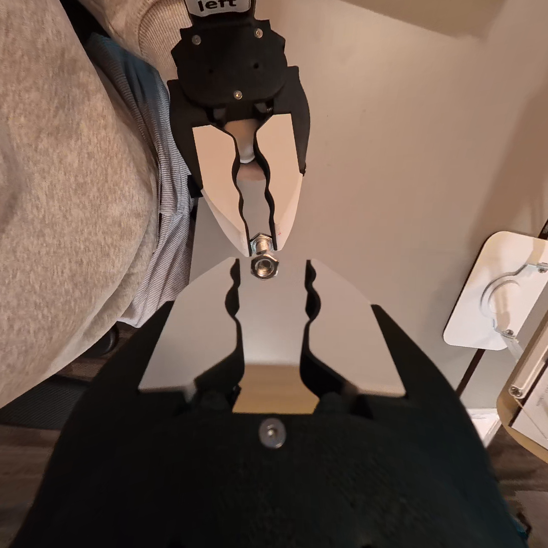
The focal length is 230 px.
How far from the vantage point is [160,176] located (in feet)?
1.129

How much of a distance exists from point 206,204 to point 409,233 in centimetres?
32.3

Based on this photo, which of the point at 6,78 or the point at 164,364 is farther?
the point at 6,78

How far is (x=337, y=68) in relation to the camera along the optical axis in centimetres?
29.3

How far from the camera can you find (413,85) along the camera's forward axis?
1.015 ft

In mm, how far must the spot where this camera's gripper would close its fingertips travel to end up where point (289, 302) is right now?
249

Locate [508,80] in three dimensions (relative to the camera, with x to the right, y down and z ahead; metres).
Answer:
(0.328, -0.271, 0.322)

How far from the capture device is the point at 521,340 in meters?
0.480

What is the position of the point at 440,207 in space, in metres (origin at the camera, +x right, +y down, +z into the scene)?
(0.266, -0.106, 0.368)

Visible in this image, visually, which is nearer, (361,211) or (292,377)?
(361,211)

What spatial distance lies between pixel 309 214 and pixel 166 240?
253 mm

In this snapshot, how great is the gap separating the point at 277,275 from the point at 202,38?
275 mm

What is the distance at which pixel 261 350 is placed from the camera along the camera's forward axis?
408 mm

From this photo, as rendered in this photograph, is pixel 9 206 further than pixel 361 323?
Yes

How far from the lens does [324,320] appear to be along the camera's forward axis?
0.086 meters

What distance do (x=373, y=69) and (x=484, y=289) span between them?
411 millimetres

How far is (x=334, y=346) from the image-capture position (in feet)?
0.249

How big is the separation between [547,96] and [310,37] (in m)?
0.359

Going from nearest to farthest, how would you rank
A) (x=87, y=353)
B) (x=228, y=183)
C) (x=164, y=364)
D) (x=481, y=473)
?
(x=481, y=473), (x=164, y=364), (x=228, y=183), (x=87, y=353)

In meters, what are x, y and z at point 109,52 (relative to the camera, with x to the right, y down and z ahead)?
(-0.212, -0.285, 0.297)

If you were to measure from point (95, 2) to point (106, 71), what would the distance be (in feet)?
0.394

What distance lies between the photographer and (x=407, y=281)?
1.322ft

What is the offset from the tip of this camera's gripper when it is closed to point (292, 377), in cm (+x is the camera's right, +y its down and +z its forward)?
(3.6, 20.3, 28.9)

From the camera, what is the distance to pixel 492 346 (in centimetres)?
46.8

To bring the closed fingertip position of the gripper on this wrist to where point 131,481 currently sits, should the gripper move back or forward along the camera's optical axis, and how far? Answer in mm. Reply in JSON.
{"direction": "back", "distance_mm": 102}

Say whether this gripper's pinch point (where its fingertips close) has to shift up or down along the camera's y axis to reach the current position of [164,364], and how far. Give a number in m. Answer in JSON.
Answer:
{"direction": "down", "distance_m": 0.034}

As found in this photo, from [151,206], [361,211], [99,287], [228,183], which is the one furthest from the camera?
[361,211]
